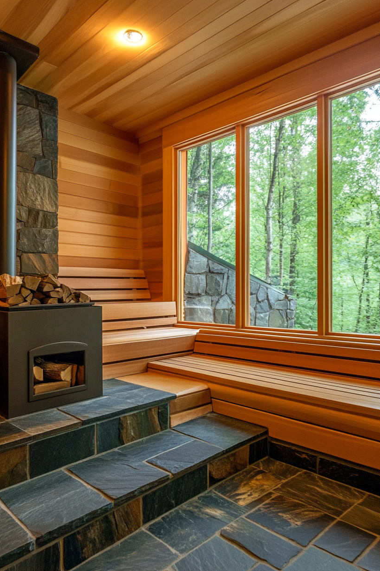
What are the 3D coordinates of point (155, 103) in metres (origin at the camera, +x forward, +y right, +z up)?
(3.68, -0.33, 1.74)

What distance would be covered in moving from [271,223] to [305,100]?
959 millimetres

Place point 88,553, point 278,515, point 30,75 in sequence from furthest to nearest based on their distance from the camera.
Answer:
point 30,75, point 278,515, point 88,553

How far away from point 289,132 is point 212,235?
1.13m

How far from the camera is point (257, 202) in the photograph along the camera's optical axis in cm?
336

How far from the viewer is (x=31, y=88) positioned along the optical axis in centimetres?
329

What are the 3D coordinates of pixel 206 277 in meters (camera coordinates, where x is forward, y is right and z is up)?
(3.77, 0.17, 0.08)

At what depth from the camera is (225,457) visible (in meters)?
2.09

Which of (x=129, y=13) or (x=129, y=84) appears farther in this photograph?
(x=129, y=84)

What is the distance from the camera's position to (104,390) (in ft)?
8.18

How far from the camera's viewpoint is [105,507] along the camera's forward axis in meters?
1.51

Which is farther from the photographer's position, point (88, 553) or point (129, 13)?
point (129, 13)

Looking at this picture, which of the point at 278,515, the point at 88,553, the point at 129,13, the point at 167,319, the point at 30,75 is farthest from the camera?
the point at 167,319

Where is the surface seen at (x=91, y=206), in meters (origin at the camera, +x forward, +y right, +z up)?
(3.96, -1.02, 0.82)

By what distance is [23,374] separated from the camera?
79.0 inches

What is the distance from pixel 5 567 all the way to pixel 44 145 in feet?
10.1

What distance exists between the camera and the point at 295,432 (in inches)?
88.5

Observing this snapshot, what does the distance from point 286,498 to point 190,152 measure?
3.22 metres

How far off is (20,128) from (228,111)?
1786 mm

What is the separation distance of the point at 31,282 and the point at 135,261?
2.26 meters

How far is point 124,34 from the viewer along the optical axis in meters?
2.66

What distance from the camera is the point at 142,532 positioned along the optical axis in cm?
165

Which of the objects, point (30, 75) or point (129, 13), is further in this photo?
point (30, 75)
